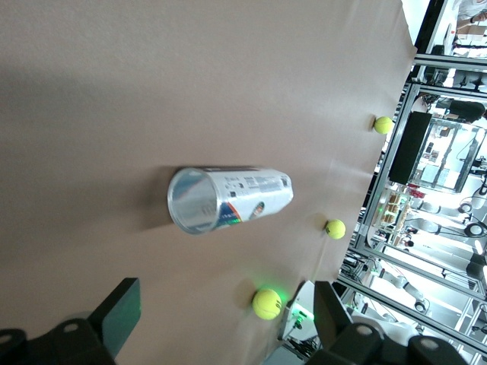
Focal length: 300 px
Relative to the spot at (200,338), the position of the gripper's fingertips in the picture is higher.
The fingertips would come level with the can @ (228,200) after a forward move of 18.6 cm.
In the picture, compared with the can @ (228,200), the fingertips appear lower.
